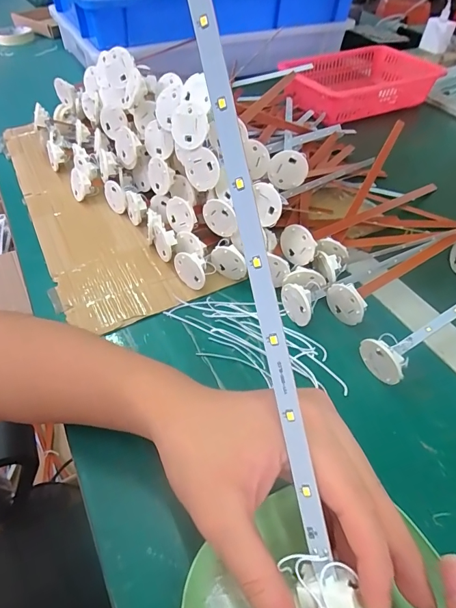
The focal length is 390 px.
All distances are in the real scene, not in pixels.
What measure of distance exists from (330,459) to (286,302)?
20.7 cm

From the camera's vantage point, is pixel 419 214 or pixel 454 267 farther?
pixel 419 214

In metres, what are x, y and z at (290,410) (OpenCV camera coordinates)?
(0.026, 0.045, 0.171)

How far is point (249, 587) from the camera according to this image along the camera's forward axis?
170mm

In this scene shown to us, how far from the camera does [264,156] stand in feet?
1.228

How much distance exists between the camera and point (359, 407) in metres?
0.312

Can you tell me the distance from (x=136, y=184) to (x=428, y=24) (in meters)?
0.679

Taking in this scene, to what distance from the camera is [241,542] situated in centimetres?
17.3

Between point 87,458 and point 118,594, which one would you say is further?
point 87,458

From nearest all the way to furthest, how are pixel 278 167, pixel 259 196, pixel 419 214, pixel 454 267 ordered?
1. pixel 259 196
2. pixel 278 167
3. pixel 454 267
4. pixel 419 214

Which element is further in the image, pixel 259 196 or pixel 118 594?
pixel 259 196

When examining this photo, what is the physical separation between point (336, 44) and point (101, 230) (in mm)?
671

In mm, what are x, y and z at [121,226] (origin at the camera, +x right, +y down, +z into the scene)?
(-123, -90, 443)

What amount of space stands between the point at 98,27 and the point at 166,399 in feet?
2.169

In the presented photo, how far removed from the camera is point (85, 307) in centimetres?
36.6

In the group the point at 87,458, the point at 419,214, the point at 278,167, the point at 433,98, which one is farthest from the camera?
the point at 433,98

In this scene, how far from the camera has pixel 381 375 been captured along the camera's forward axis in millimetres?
317

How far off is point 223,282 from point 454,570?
27.7cm

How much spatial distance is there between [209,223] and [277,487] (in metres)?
0.238

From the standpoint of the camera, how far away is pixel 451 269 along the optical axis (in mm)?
427

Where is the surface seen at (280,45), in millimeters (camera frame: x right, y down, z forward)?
(101, -503, 755)

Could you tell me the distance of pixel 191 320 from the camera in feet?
1.189

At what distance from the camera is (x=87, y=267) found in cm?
40.2
